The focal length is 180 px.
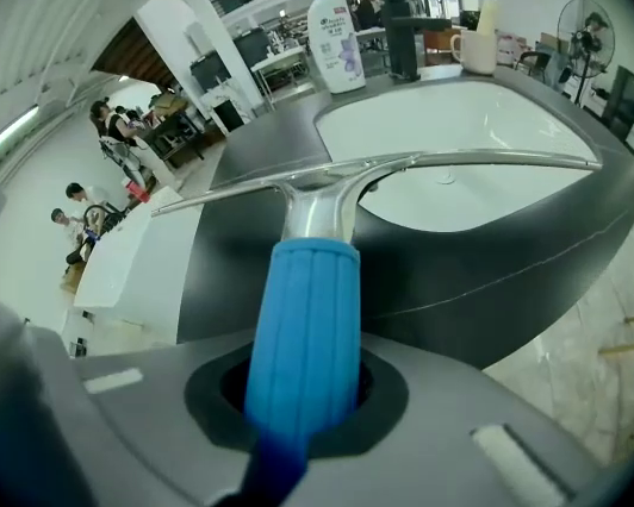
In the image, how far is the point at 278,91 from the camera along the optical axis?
2103mm

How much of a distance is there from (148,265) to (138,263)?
0.055 metres

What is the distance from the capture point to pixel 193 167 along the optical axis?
2377 mm

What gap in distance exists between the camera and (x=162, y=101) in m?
1.830

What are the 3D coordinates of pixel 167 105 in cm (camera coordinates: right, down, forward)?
(-245.5, -240.4, 183.7)

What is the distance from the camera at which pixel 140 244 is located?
2.269ft

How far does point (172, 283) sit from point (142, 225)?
1.251 ft

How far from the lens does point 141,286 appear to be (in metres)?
0.670

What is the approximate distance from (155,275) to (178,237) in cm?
28.4

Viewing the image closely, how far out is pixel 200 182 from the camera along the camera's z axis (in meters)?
2.022

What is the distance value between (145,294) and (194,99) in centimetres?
316.1

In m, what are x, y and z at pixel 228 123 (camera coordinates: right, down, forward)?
(-1.215, -1.786, 1.955)

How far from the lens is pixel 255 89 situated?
194.7 cm

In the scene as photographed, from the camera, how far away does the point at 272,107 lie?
6.572 ft

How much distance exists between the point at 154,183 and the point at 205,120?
80.99 inches

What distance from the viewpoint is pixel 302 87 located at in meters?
1.906

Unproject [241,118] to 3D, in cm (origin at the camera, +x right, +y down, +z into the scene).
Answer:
(-100.8, -180.9, 192.6)
